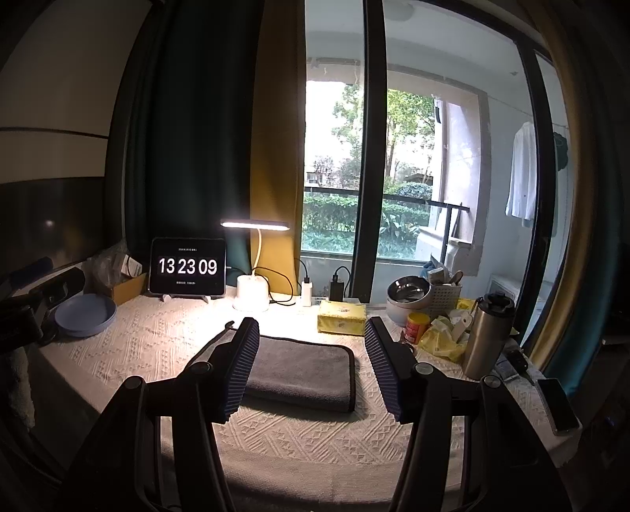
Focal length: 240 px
From the lens, the lamp at column 251, row 293 is about 685 mm away.
Relative to the camera, the grey towel at column 299, row 371 sits at a depth of 414 mm.
The camera is separated from the worktop at column 307, row 438 by 276 mm.
Looking through the camera, point column 201, row 345 is about 462 mm away.
The picture puts point column 320, row 448 at a depth of 258 mm.
